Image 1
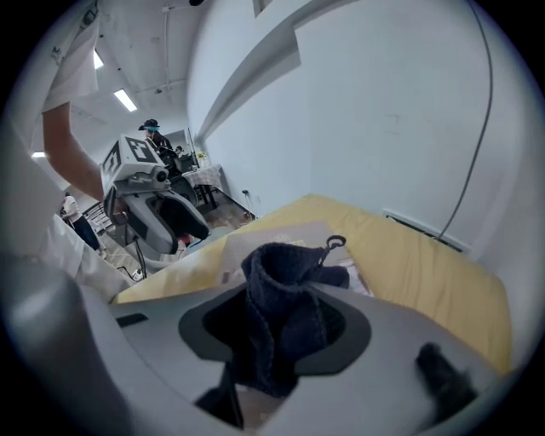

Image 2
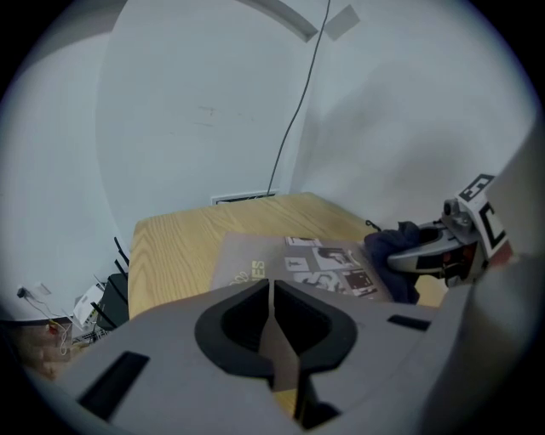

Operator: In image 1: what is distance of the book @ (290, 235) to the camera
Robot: ~19.8 cm
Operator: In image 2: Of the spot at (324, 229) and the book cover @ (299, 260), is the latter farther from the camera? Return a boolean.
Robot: False
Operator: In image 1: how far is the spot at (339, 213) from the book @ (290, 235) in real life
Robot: ~17.4 cm
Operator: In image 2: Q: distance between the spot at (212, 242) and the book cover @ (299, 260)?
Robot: ~14.4 cm
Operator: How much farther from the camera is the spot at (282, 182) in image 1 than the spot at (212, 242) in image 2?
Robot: 69.6 cm
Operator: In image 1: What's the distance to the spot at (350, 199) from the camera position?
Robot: ~46.5 cm
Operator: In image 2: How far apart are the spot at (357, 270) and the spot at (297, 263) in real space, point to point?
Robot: ~9.1 cm
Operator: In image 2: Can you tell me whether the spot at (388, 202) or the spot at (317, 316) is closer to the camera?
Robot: The spot at (317, 316)
